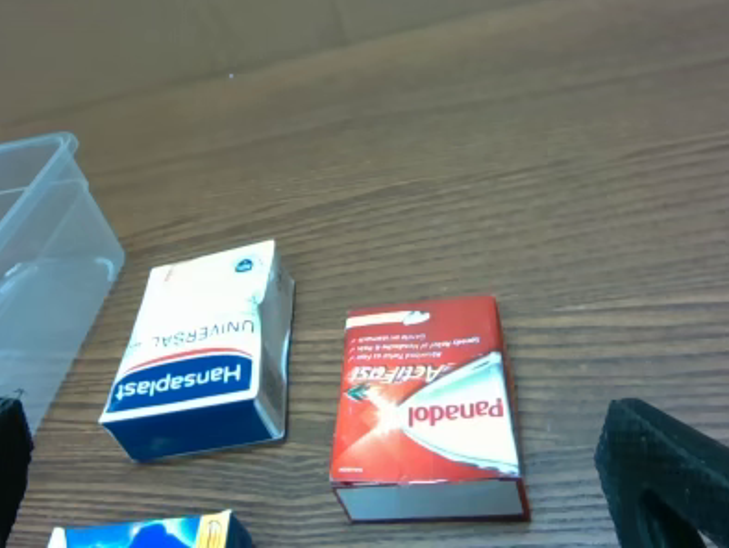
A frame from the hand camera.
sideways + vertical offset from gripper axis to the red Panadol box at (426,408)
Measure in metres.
0.046 m right, 0.094 m down.
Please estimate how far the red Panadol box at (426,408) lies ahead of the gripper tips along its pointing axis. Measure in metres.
0.108 m.
